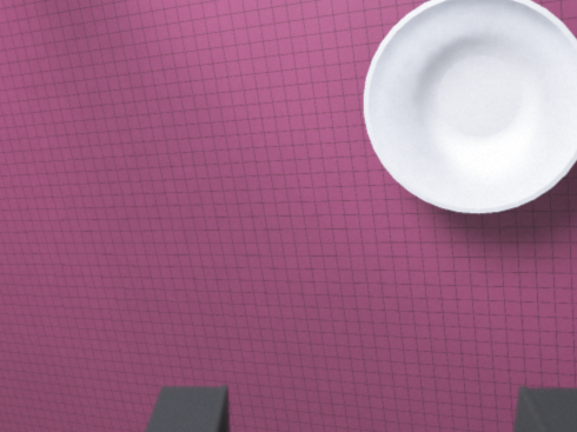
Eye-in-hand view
How much left-right adjustment before the fingers are lined up with the bowl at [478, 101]?
[A] 96 mm to the right
[B] 96 mm to the left
A

If you want to line up with the point at [463, 241], is it a left or a right move?
[A] right
[B] left
A

